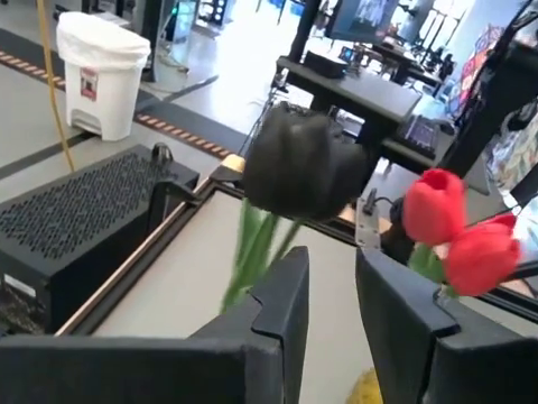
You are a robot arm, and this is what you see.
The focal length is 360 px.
### Distance of the tulip at column 483, row 251 from the gripper fingertips (centimetres)? Reply in plain English.
Distance from the fingertips to the tulip at column 483, row 251: 10.7 cm.

